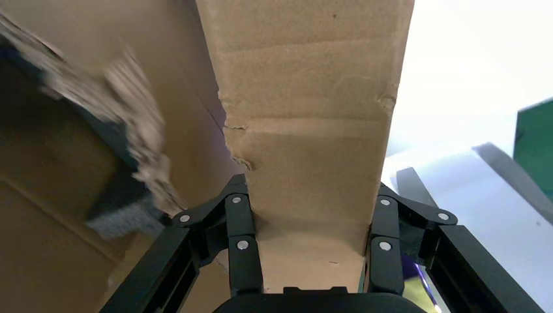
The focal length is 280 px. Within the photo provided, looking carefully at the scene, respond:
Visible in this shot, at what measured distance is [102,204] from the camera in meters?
0.347

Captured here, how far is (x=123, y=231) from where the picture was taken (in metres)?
0.348

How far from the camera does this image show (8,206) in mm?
280

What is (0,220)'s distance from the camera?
0.899ft
